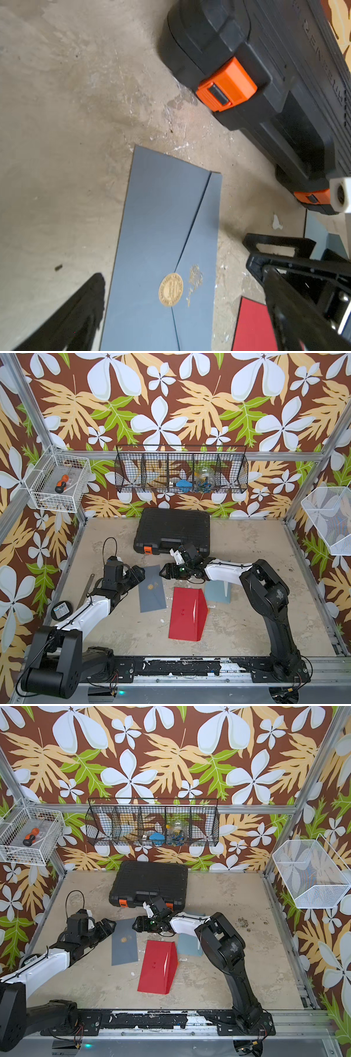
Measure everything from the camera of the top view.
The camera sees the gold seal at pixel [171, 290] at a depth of 17.5 cm.
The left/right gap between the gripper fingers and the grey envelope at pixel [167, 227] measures 1.8 cm to the left.
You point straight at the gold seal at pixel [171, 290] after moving 1.5 cm to the left and 7.8 cm down.
